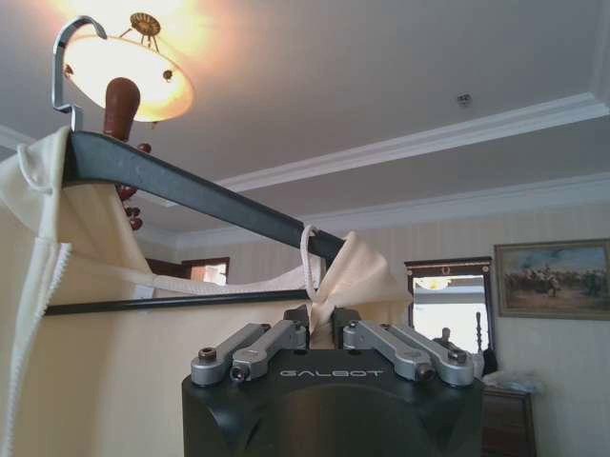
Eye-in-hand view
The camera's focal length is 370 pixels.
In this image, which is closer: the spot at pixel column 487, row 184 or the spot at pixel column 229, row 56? The spot at pixel column 229, row 56
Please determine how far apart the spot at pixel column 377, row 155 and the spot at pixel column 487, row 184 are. Approx. 1.07 m
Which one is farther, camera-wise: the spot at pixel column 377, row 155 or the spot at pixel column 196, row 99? The spot at pixel column 377, row 155
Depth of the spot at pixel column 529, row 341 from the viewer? Approx. 2.92 m
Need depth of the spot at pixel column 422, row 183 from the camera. Approx. 3.27 m
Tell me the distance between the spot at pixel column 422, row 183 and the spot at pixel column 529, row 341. Approx. 1.53 m
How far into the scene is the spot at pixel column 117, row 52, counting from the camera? Approx. 1.53 m
